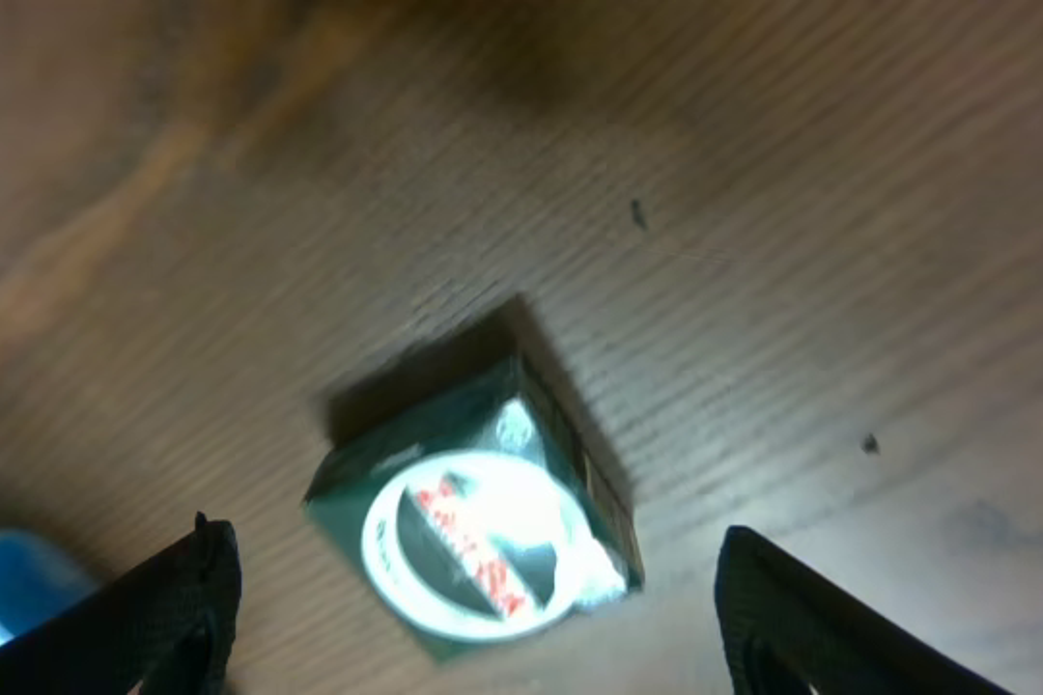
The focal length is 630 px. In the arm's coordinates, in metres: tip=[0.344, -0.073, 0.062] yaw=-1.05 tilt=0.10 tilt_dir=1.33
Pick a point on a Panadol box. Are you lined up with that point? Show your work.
Panadol box: pixel (464, 500)
Where the gripper would land: (493, 426)
Offset right in the picture ~ -0.006 m
Offset up in the picture ~ -0.019 m
Picture right, in the arm's axes = (cos(yaw), sin(yaw)) = (cos(-1.05), sin(-1.05)) = (0.498, -0.867)
Picture up, in the arm's axes = (-sin(yaw), cos(yaw)) = (0.867, 0.498)
Move = offset right * picture right + offset up * picture up = -0.006 * (0.498, -0.867) + (-0.019) * (0.867, 0.498) = (-0.019, -0.004) m
Target = tip + move = (0.344, -0.073) + (-0.019, -0.004) = (0.325, -0.077) m
Distance to move = sqrt((-0.019)**2 + (-0.004)**2) = 0.019 m
Lined up (within 0.02 m)? 0.019 < 0.02, so yes
